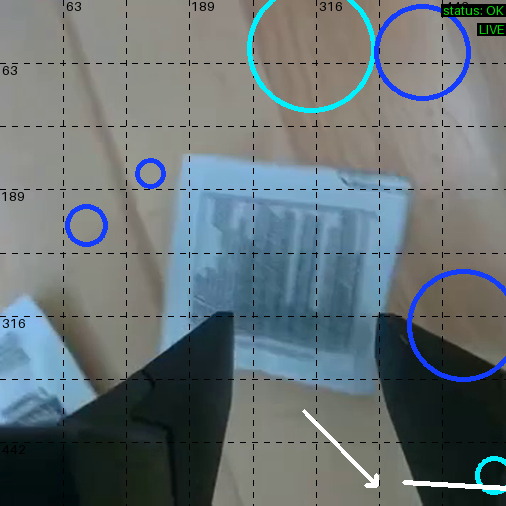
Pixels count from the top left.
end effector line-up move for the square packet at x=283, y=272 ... Left: 0.3in / up: 0.3in.
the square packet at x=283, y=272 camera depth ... 4.6in.
